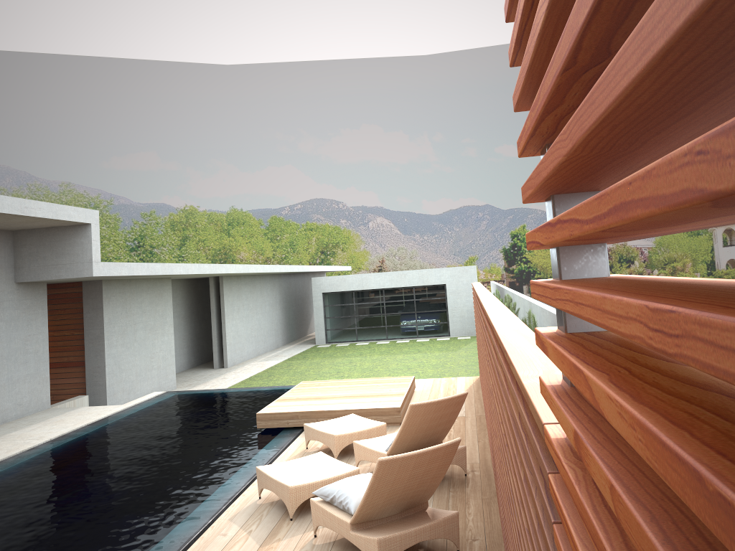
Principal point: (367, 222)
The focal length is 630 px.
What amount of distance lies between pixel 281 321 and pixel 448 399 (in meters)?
21.5

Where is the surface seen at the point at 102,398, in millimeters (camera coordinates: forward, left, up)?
(13656, 5710, -3796)

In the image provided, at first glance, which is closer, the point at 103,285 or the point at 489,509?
the point at 489,509

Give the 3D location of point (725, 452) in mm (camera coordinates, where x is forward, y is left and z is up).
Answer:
(365, -206, -133)

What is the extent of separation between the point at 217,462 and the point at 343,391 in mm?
2920

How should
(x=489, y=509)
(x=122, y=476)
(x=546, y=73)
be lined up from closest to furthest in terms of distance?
(x=546, y=73) < (x=489, y=509) < (x=122, y=476)

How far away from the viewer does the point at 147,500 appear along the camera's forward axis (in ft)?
20.4

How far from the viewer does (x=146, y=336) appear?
612 inches

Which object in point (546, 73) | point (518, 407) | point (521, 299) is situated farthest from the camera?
point (521, 299)

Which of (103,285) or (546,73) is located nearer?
(546,73)

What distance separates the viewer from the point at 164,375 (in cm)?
1625

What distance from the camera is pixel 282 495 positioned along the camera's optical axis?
551 cm

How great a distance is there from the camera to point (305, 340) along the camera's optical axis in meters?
28.4

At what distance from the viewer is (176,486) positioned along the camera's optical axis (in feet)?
21.6

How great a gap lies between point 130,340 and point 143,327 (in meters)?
0.67

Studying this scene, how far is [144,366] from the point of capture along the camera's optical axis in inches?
603

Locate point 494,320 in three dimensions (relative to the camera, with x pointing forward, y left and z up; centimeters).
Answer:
(336, -68, -52)

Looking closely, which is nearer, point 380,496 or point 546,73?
point 546,73

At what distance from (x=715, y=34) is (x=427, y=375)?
53.6 ft

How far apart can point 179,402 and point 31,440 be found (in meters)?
2.73

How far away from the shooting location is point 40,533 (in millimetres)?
5534

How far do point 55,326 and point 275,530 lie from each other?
10.9m

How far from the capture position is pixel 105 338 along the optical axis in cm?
1380
